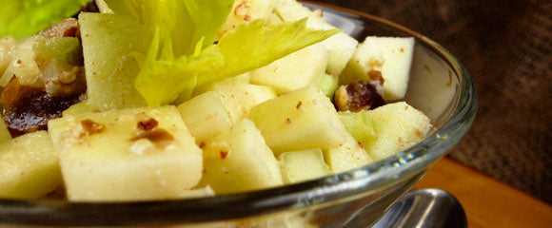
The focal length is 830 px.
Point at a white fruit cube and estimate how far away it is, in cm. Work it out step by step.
Position in the image: (127, 154)
Edges: (60, 152), (201, 158)
Span in pixels = sqrt((201 - 60)^2 + (158 - 152)^2) = 141 px
Physical span ≈ 1.9 cm
Distance = focal length * physical span / span in pixels = 830 * 1.9 / 141 = 11.2 cm
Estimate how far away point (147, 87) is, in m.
0.124
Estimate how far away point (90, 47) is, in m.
0.135
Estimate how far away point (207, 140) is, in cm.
12.6
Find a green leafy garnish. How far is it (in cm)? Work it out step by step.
Position in the image: (262, 46)
Edges: (198, 78), (338, 29)
Span in pixels = sqrt((338 - 198)^2 + (78 - 29)^2) = 148 px
Physical span ≈ 2.4 cm
Distance = focal length * physical span / span in pixels = 830 * 2.4 / 148 = 13.5 cm
